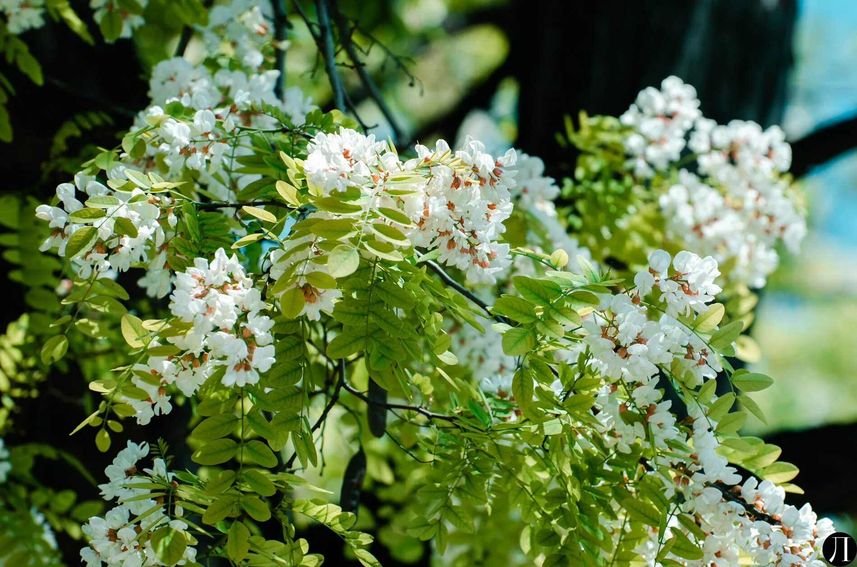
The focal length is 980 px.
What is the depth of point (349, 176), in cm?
62.6
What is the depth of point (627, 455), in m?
0.704
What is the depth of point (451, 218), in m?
0.666
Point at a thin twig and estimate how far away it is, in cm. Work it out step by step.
Location: (398, 405)
Edges: (342, 386), (454, 420)
Size in pixels = √((454 - 342)² + (420 - 386)²) = 117 px
Actual size ≈ 8.7 cm
Depth = focal length · actual size / size in pixels = 980 · 8.7 / 117 = 72.9 cm
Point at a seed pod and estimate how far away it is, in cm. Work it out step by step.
Location: (353, 482)
Edges: (346, 511), (361, 447)
Size in pixels = √((361 - 346)² + (511 - 447)²) = 66 px
Actual size ≈ 5.4 cm
Depth = focal length · actual size / size in pixels = 980 · 5.4 / 66 = 80.2 cm
